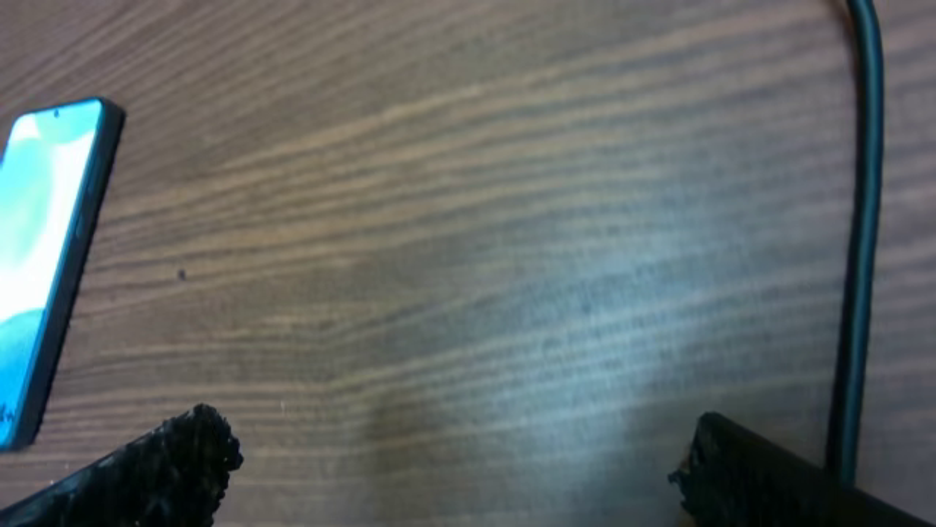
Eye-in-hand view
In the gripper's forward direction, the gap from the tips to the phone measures 15.3 cm.
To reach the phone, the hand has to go left.
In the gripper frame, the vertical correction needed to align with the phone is 2.7 cm up.
